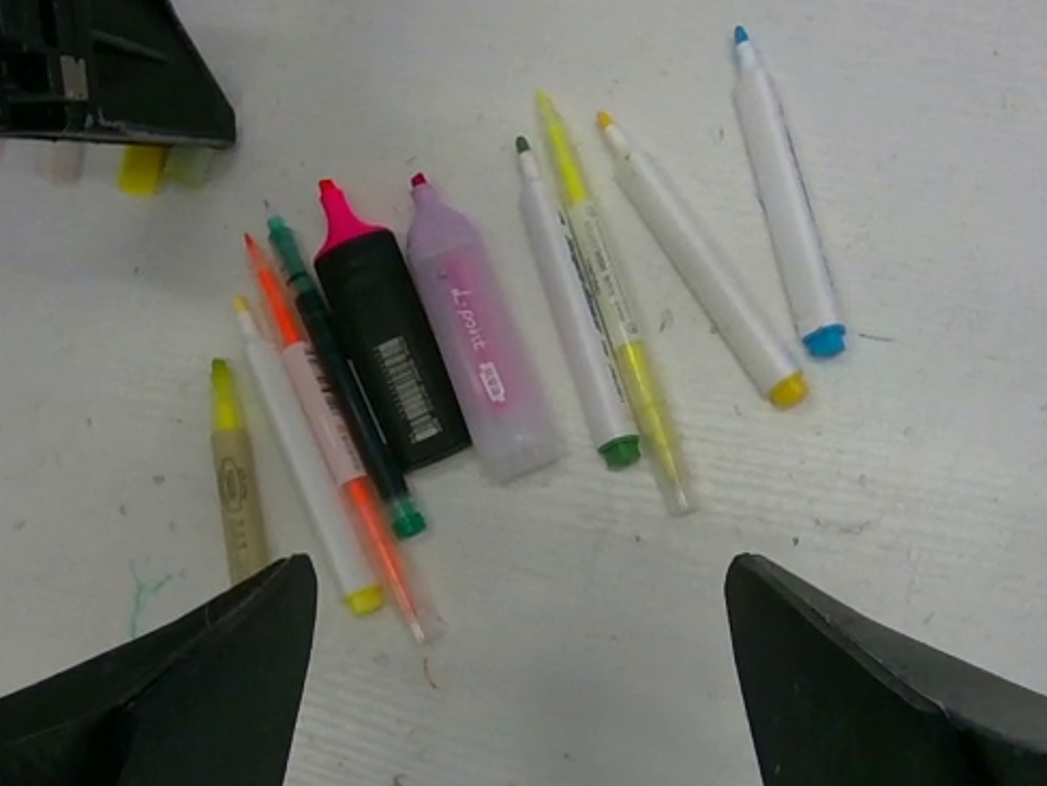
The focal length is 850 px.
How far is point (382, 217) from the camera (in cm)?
27.8
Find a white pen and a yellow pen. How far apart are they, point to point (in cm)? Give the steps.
White pen: at (782, 195), depth: about 25.8 cm
Yellow pen: at (583, 213), depth: about 26.2 cm
Difference in the image plane: about 6.1 cm
Depth difference = 26.2 - 25.8 = 0.4 cm
Total distance = sqrt(difference in the image plane^2 + depth difference^2) = sqrt(6.1^2 + 0.4^2) = 6.1 cm
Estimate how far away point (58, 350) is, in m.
0.285
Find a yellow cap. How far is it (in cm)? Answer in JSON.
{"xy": [793, 388], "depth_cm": 24.5}
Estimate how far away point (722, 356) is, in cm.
25.7
